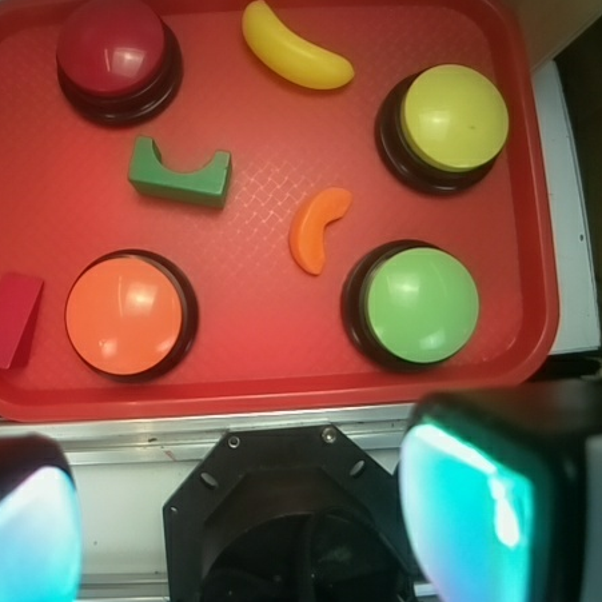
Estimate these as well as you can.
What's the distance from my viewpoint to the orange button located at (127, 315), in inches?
Approximately 10.3 in.
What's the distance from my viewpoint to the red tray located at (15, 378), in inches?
Approximately 11.5 in.
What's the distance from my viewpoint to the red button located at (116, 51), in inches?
Approximately 10.7 in.
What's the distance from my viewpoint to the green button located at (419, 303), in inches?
Approximately 10.3 in.
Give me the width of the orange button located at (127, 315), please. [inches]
Approximately 2.8 in.
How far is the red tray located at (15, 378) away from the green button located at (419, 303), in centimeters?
Approximately 26.6 cm.
